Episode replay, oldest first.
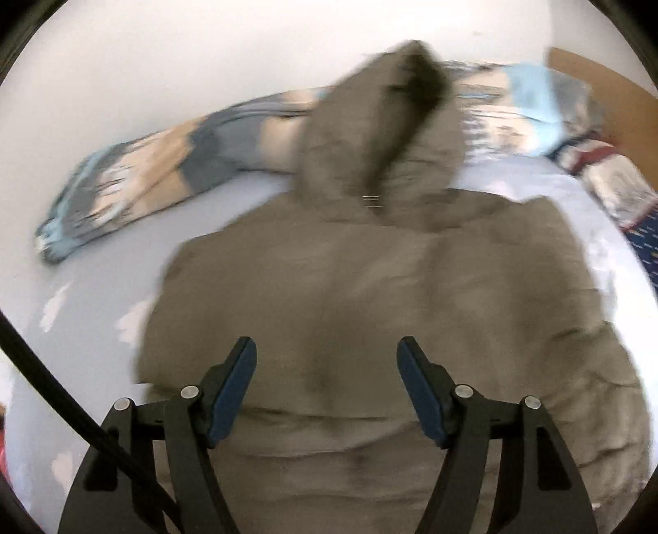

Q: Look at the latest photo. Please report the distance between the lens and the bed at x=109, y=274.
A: around 0.309 m
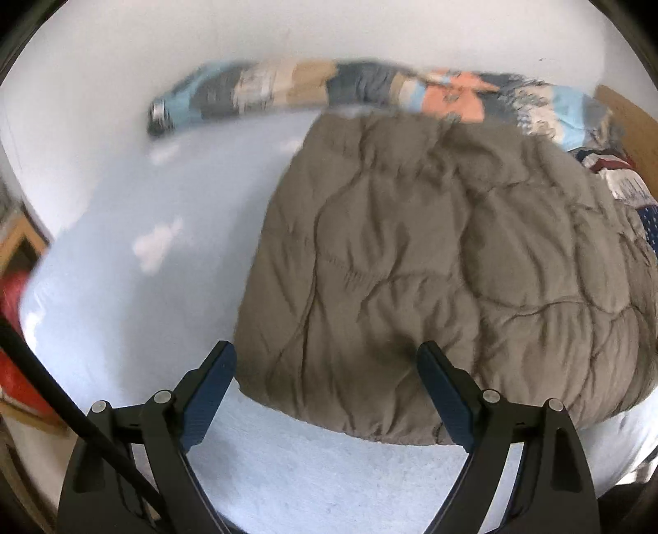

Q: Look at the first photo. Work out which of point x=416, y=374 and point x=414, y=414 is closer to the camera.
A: point x=416, y=374
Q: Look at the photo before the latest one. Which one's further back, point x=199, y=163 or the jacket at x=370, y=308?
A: point x=199, y=163
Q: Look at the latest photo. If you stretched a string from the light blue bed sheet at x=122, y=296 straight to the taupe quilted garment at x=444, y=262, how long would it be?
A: around 0.350 m
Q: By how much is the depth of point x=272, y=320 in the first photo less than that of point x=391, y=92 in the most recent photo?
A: 0.339 m
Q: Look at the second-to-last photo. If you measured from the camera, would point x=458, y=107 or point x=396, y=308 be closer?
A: point x=396, y=308
